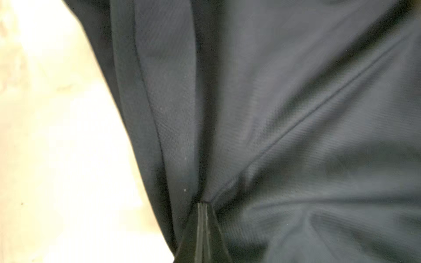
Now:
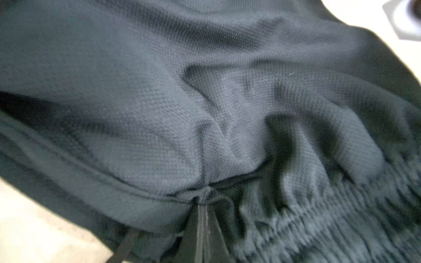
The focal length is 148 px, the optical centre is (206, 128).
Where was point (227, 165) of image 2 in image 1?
out of view
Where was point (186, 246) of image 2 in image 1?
on the gripper
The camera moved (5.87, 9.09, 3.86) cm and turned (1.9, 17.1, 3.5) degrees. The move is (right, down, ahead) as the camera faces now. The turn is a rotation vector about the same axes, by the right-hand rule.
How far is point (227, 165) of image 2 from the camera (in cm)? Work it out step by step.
Same point in image 1: out of view, so can't triangulate
Estimated depth ≈ 8.9 cm
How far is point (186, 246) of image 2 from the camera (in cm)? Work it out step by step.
Same point in image 1: it moves with the camera, so can't triangulate
Estimated depth ≈ 6.2 cm
